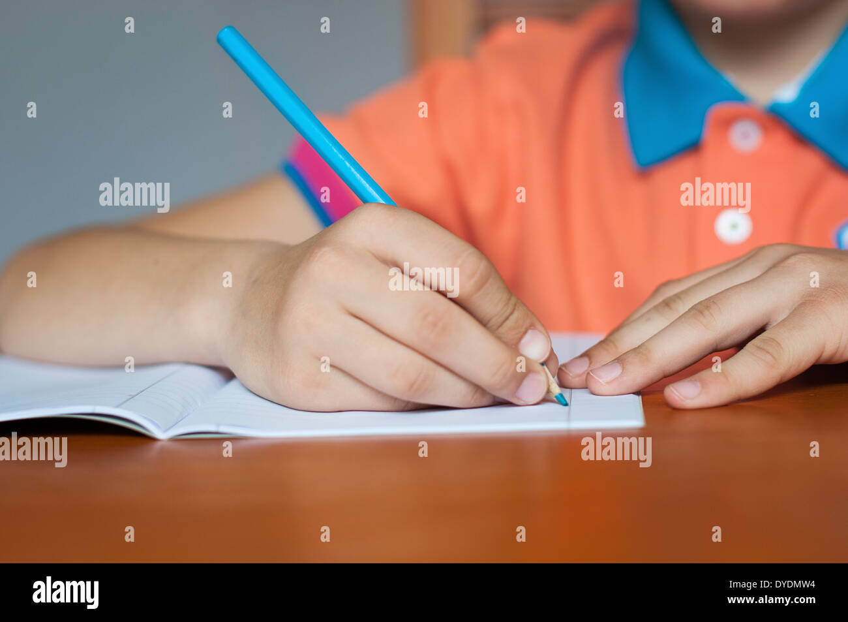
From this photo, how wide is the blue colored pencil seen at 314,130? Give it in millimetres. Answer in a sentence. -> For the blue colored pencil seen at 314,130, the width is 7 mm.
From where this photo was taken, how far away is the blue colored pencil seen at 314,130? Give it in millimetres. Answer in a sentence. -> The blue colored pencil seen at 314,130 is at a depth of 395 mm.
Could you work out the distance between the blue colored pencil seen at 314,130 and the lined paper page seen at 350,423? Give it in millimetres. Answer in a sentence. -> Measured point to point, the blue colored pencil seen at 314,130 and the lined paper page seen at 350,423 are 92 mm apart.
